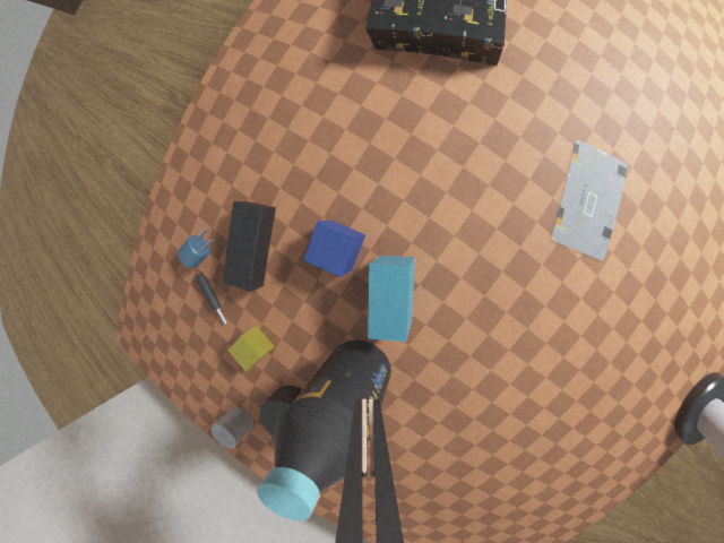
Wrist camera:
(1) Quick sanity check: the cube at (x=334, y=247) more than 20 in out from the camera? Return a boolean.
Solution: False
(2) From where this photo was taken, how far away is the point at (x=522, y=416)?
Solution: 9.7 in
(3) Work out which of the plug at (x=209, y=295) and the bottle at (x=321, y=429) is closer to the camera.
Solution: The bottle
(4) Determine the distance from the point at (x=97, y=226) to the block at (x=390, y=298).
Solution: 75.0 in
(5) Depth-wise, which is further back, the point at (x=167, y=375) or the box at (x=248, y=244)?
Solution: The point at (x=167, y=375)
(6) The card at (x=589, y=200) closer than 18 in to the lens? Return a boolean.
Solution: True
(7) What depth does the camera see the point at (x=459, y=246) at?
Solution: 9.3 in
